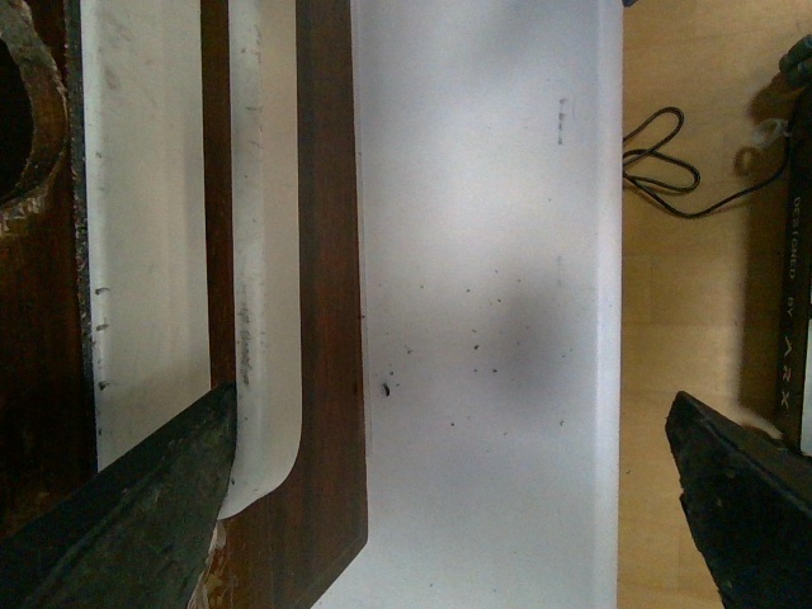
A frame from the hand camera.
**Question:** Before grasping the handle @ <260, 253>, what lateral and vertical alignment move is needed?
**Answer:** Left by 37 millimetres and up by 30 millimetres.

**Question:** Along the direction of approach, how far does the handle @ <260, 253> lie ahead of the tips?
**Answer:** Approximately 7 millimetres.

